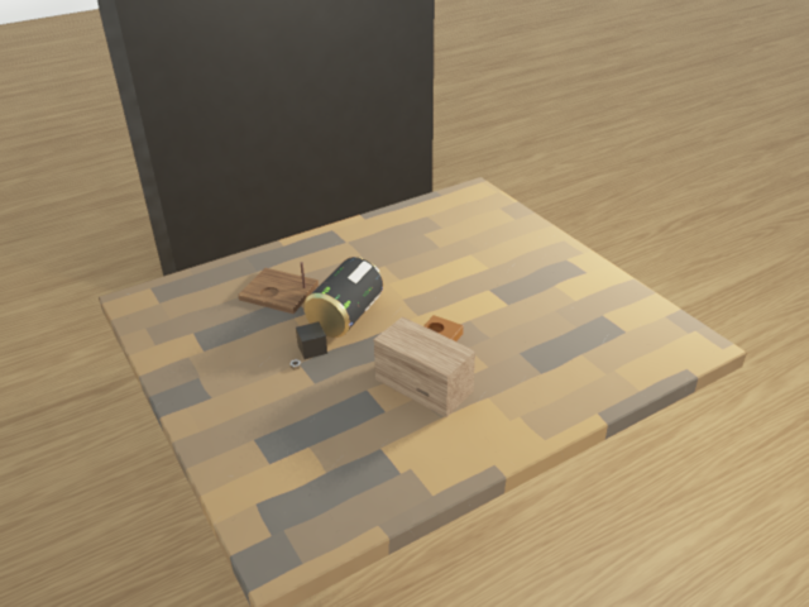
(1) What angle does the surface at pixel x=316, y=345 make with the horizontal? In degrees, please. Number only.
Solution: 90
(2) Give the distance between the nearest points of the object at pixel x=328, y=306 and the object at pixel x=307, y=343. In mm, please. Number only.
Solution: 7
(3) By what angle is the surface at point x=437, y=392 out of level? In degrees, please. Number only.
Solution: 90
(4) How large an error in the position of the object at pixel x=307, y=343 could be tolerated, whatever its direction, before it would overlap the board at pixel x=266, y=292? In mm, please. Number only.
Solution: 73
